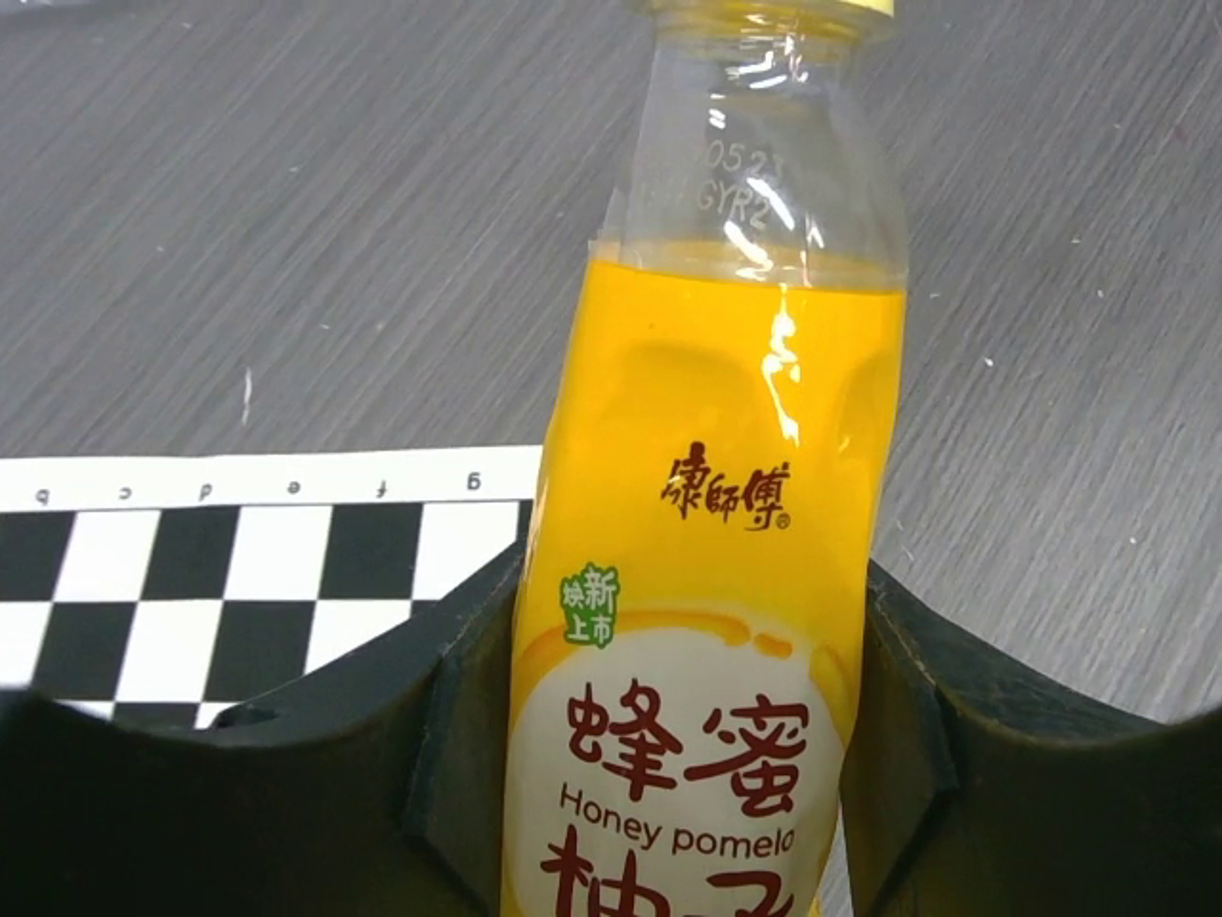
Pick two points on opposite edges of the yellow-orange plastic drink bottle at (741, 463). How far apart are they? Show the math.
True size ≈ 4.0 cm
Opposite edges: (546, 438), (881, 482)
Size in pixels = √((881 − 546)² + (482 − 438)²) = 338 px
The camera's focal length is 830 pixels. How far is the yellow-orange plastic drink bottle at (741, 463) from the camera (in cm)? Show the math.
Distance = focal length × true size ÷ size in pixels = 830 × 4.0 ÷ 338 = 9.8 cm
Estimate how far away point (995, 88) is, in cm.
33.8
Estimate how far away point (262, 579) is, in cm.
30.7
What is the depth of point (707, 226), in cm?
9.0
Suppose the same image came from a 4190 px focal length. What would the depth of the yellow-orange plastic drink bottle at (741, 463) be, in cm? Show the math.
Distance = focal length × true size ÷ size in pixels = 4190 × 4.0 ÷ 338 = 49.6 cm
